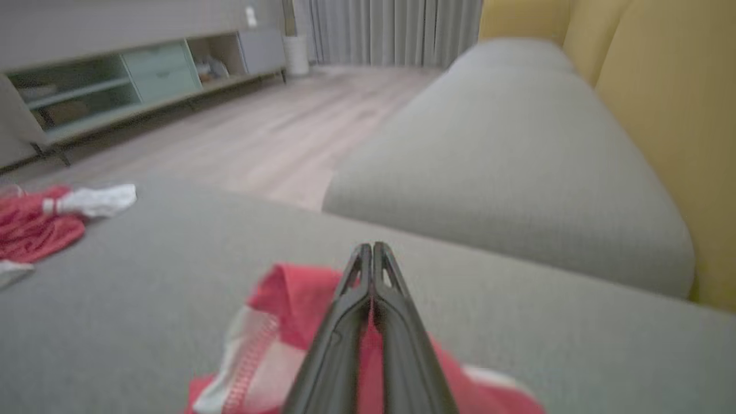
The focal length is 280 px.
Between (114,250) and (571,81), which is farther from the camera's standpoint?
(571,81)

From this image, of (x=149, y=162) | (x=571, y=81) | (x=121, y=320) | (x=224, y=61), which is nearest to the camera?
(x=121, y=320)

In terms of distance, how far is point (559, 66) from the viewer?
44.41 inches

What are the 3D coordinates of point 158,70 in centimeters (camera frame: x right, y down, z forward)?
(-134.2, -102.2, 176.1)

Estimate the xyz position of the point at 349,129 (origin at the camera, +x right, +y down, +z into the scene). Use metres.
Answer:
(-0.113, -0.600, 1.684)

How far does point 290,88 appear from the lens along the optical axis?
8.639 feet

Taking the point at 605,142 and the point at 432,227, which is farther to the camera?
the point at 605,142

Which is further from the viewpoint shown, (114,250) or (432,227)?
(432,227)

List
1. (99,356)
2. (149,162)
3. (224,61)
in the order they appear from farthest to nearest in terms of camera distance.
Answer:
(224,61) > (149,162) > (99,356)

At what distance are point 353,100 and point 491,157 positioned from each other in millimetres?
1946

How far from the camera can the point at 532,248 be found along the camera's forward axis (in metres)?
0.380

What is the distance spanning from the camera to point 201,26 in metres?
2.239

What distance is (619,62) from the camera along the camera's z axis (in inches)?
33.84

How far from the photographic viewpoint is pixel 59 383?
0.184m

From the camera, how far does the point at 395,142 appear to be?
0.554 metres

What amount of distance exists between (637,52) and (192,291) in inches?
45.47

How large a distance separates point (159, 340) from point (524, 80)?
1090 millimetres

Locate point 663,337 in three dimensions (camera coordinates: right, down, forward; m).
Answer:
(0.219, 0.080, 0.200)

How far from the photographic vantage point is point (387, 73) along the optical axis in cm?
296.4

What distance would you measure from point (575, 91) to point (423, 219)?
2.453 ft

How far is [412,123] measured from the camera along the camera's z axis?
0.630 m

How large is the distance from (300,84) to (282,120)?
3.580 feet

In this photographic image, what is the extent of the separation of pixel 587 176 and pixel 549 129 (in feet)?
0.590
